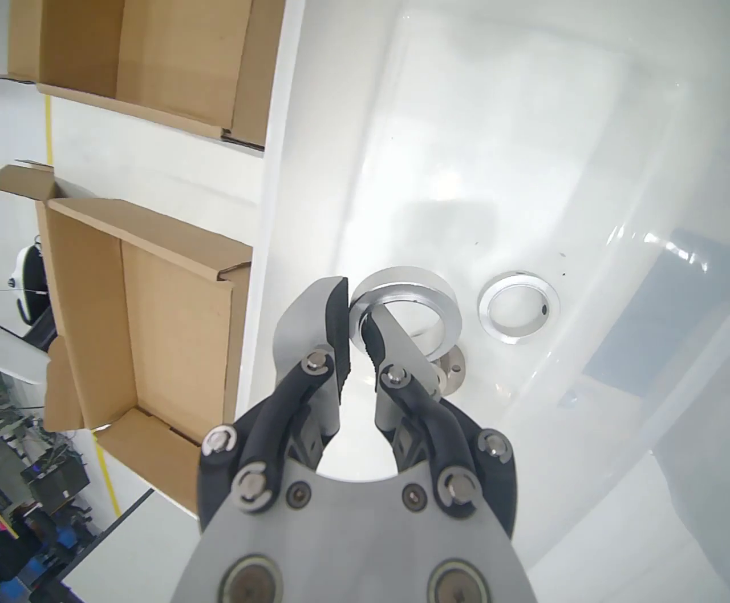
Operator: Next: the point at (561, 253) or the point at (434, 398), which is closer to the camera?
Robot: The point at (434, 398).
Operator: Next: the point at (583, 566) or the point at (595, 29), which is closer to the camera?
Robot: The point at (595, 29).
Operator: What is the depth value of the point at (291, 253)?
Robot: 23 centimeters.
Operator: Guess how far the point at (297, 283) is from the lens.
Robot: 24 centimeters.
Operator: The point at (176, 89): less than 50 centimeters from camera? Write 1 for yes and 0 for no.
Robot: 1
